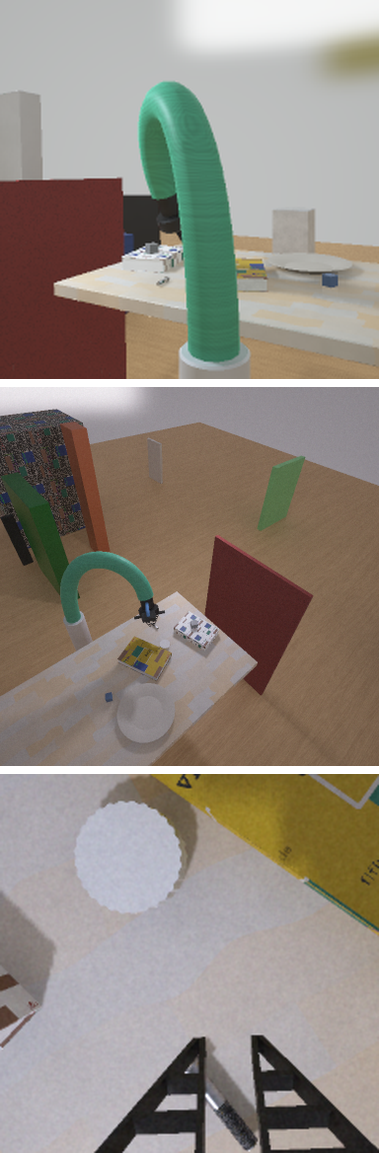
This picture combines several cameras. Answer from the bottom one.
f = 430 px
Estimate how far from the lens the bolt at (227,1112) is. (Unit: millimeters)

191

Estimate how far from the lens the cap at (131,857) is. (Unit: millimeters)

174

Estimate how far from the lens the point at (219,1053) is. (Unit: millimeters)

196

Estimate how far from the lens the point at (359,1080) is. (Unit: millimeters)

186

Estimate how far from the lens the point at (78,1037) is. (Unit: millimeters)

208

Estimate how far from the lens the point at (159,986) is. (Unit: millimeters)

196

